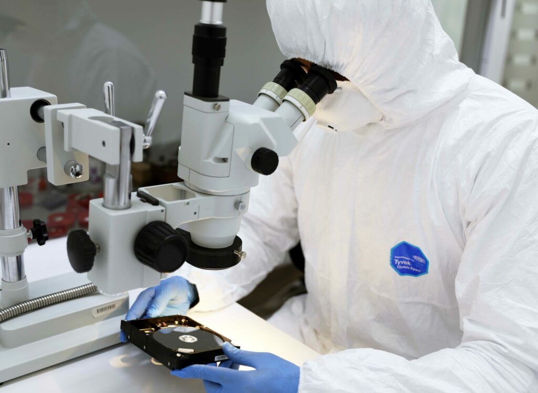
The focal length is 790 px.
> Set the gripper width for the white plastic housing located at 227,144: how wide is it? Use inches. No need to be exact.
5 inches
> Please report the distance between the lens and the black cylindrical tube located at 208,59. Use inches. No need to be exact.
36 inches
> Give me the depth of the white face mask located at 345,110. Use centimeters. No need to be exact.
118 centimeters
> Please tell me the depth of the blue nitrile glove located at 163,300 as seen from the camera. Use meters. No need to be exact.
1.24 meters
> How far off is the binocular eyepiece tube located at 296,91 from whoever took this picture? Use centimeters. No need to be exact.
103 centimeters
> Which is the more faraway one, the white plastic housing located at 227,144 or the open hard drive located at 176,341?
the open hard drive
